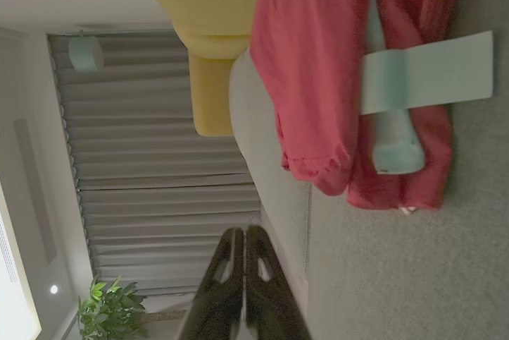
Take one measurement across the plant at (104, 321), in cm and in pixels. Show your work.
Real size ≈ 56.0 cm
Edges: (80, 323), (139, 319)
Size in the image = sqrt((139 - 80)^2 + (323 - 319)^2) = 59 px
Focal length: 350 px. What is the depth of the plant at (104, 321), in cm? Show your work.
Distance = focal length * real size / size in the image = 350 * 56.0 / 59 = 332.2 cm
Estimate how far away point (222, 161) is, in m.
3.812
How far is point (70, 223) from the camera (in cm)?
390.4
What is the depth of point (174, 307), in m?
4.047
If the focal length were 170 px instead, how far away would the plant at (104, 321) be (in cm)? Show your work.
Distance = focal length * real size / size in the image = 170 * 56.0 / 59 = 161.4 cm
